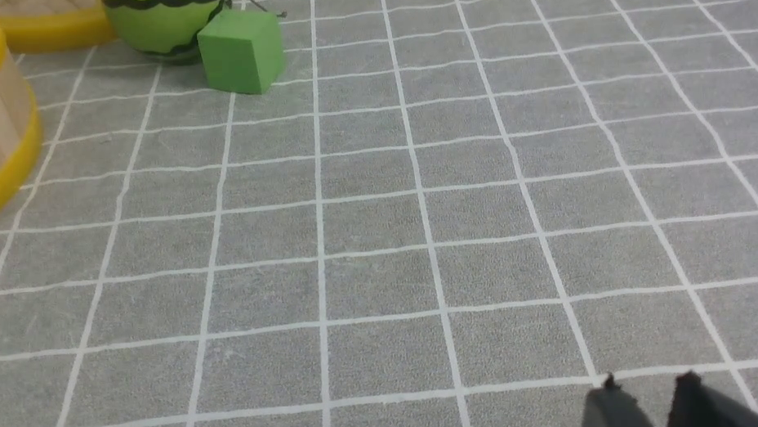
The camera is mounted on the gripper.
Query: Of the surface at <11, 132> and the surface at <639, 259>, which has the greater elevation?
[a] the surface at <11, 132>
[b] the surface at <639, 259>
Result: [a] the surface at <11, 132>
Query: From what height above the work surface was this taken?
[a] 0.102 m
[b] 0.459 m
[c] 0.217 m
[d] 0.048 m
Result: [c] 0.217 m
